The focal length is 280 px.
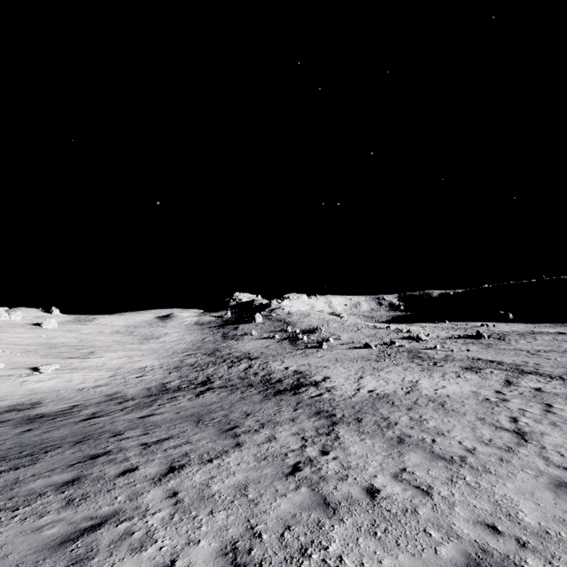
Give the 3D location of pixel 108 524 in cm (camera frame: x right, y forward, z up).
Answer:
(-296, 480, -409)

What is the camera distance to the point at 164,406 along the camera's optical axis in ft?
52.5

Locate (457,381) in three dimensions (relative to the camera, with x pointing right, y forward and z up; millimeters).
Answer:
(12051, 19625, -6777)

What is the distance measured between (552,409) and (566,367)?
16.3 meters

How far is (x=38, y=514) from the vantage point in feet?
17.1

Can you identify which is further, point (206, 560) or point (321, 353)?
point (321, 353)

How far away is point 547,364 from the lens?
25188 mm

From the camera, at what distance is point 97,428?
11727mm

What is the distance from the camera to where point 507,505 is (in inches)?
211

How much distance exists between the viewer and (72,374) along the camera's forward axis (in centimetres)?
2927

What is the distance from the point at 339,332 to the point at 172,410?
5332 cm

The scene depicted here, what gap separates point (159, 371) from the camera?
32.4m

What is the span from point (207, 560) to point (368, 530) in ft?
8.33

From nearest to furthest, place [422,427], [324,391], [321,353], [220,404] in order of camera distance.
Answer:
[422,427], [220,404], [324,391], [321,353]

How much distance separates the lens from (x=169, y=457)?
25.9 feet

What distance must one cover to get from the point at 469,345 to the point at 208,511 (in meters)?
47.9

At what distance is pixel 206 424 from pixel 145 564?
7.62m

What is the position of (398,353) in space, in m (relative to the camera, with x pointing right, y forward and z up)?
(14.62, 36.12, -8.97)

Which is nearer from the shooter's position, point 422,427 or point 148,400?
point 422,427

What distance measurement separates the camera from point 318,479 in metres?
6.42

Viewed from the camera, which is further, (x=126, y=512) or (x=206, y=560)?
(x=126, y=512)

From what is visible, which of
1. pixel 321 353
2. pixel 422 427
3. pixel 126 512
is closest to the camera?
pixel 126 512

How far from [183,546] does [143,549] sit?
57 cm
